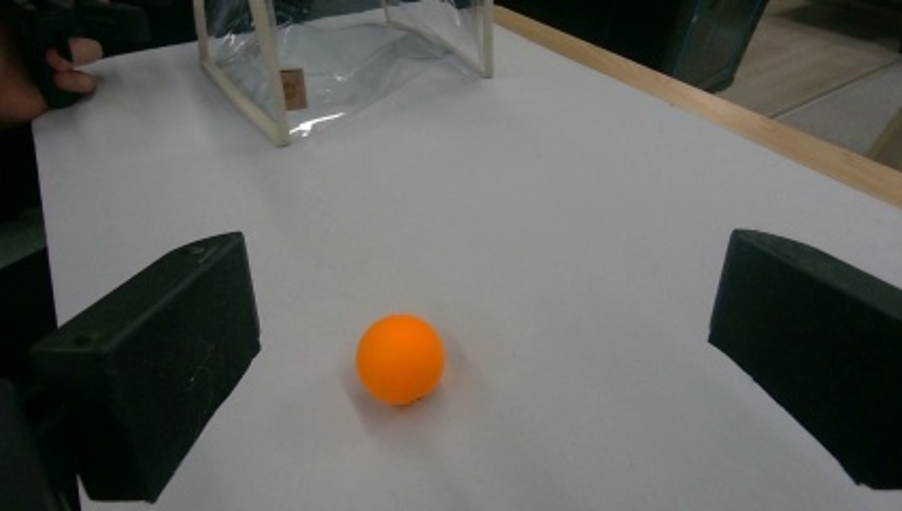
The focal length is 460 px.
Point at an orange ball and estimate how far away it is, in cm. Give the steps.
Pixel: (398, 350)
Endpoints: (399, 316), (399, 403)
Size in the image = 403 - 316 = 87 px
Real size ~ 3.8 cm
Depth = focal length * real size / size in the image = 460 * 3.8 / 87 = 20.1 cm
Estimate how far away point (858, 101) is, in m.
1.946
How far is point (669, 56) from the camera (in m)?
1.556
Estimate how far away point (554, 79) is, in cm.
47.5
